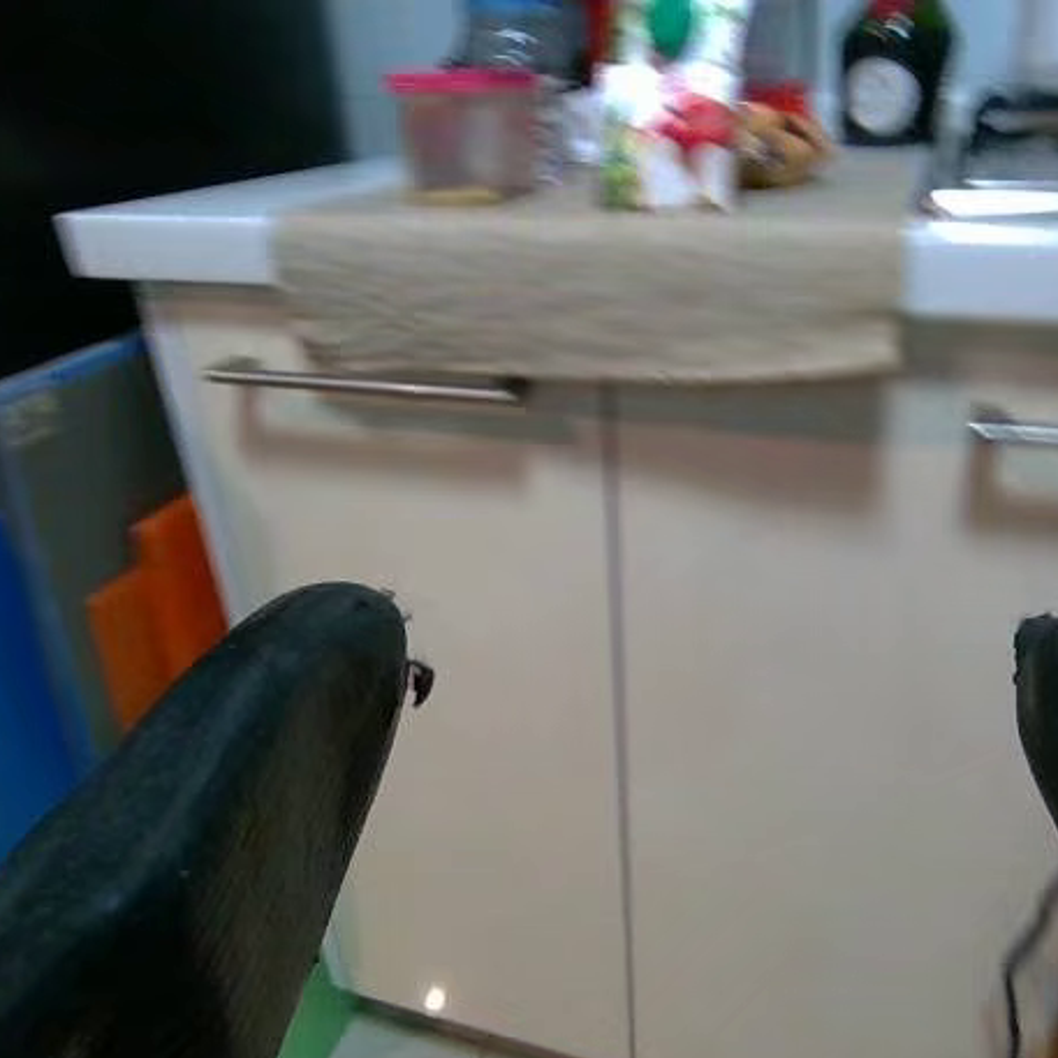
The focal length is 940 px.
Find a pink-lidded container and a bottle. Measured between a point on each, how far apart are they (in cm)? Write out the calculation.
Pink-lidded container: at (468, 121), depth ≈ 50.1 cm
Bottle: at (897, 47), depth ≈ 78.3 cm
Offset across the image ≈ 36.2 cm
Depth offset = 78.3 − 50.1 = 28.2 cm
Straight-line distance = √(offset across the image² + depth offset²) = √(36.2² + 28.2²) = 45.9 cm
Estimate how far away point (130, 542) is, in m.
0.628
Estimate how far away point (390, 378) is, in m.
0.533
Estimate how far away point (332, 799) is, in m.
0.082
